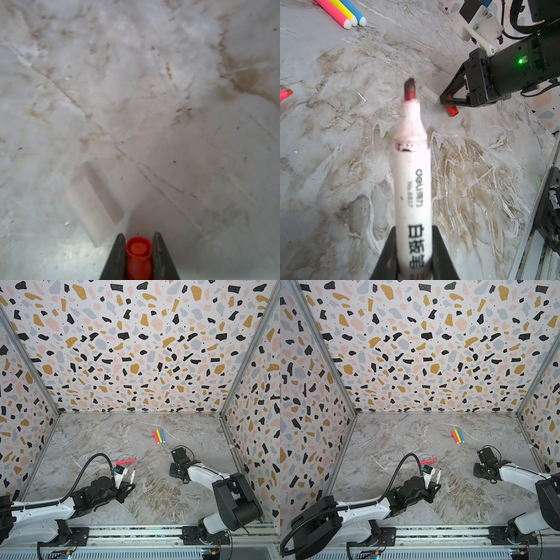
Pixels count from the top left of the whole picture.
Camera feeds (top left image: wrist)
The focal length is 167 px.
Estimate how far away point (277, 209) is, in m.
0.09
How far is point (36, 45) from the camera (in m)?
0.10
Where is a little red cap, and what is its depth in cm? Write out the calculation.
Pixel: (138, 262)
Endpoints: (126, 267), (151, 266)
Span in the image = √((151 - 126)² + (267 - 266)²) = 25 px
Physical span ≈ 1.1 cm
Depth = focal length · physical span / span in the image = 167 · 1.1 / 25 = 7.3 cm
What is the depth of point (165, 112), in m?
0.10
